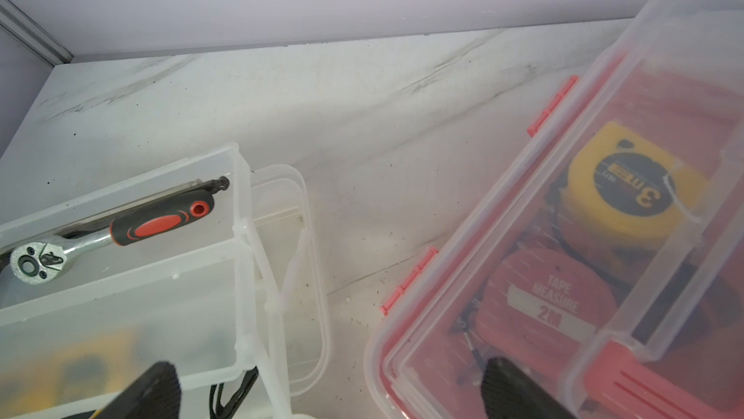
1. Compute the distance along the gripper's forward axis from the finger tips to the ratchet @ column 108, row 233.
Approximately 141 mm
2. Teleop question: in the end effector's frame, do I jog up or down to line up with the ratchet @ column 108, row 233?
Down
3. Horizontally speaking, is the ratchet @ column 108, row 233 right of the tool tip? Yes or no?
No
